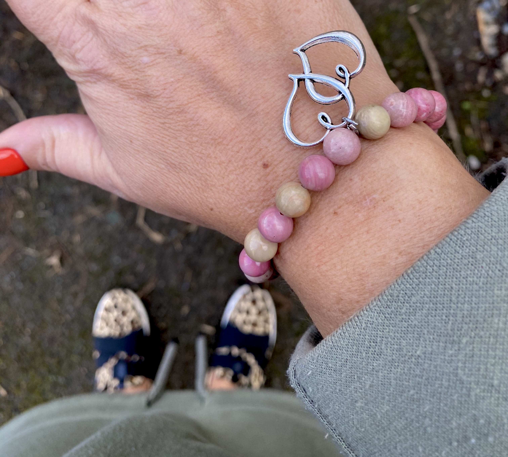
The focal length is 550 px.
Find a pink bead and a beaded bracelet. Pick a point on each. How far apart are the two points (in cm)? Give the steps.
Pink bead: at (342, 146), depth ~ 14.7 cm
Beaded bracelet: at (332, 146), depth ~ 14.7 cm
Difference in the image plane ~ 0.3 cm
Depth difference = 14.7 - 14.7 = 0.0 cm
Distance = sqrt(difference in the image plane**2 + depth difference**2) = sqrt(0.3**2 + 0.0**2) = 0.3 cm
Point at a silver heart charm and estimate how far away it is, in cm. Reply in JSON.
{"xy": [327, 82], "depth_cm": 15.1}
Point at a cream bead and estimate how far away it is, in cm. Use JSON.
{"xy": [259, 246], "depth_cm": 15.8}
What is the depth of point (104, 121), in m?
0.191
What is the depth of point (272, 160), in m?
0.165
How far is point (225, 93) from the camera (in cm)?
17.5
